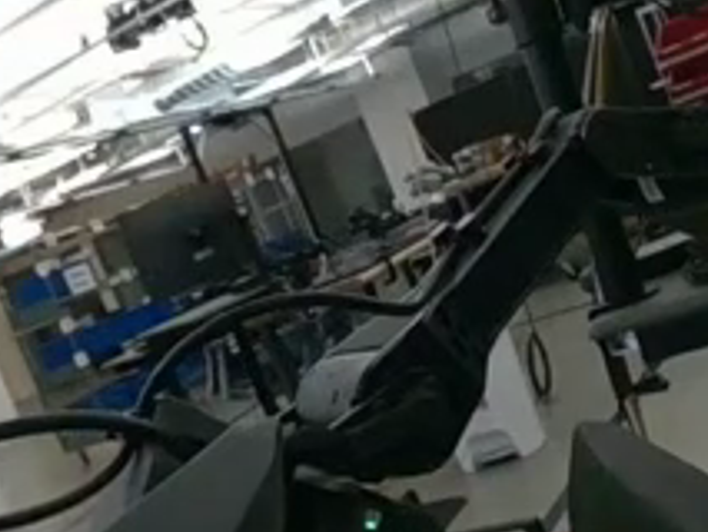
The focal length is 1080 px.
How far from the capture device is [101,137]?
5.698m

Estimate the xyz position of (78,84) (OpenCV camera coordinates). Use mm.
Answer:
(-1467, -961, 5690)

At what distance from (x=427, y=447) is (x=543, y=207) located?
0.450 ft

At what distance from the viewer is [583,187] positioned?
53.9 centimetres

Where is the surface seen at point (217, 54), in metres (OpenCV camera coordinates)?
(-0.726, -1.118, 5.706)

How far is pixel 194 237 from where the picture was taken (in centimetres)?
472.7

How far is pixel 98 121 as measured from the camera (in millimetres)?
5698

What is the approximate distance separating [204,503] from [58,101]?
588.2 cm

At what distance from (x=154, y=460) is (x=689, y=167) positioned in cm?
31.2

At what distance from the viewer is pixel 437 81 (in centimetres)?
560.3

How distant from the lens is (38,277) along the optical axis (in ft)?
18.255

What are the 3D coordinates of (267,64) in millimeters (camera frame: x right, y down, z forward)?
(-463, -1067, 5721)

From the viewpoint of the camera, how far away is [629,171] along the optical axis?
54.9 cm

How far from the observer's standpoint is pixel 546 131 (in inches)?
22.52

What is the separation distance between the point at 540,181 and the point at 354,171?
16.779ft

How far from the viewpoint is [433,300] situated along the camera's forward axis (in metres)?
0.501
